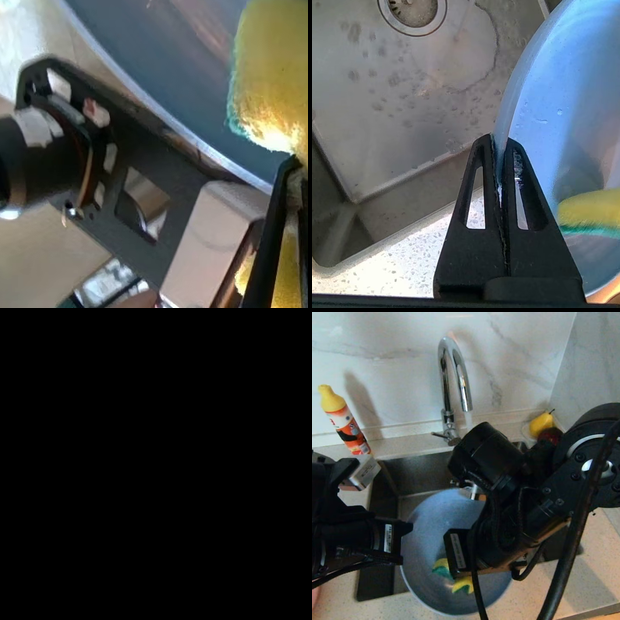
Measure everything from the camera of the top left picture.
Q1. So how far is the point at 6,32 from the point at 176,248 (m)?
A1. Roughly 2.006 m

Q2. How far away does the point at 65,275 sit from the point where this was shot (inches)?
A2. Roughly 72.6 in

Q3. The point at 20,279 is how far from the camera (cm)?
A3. Roughly 180.2 cm

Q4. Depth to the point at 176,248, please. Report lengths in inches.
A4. Roughly 18.3 in

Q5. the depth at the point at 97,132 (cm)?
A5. Roughly 48.9 cm

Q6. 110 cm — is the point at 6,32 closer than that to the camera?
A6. No

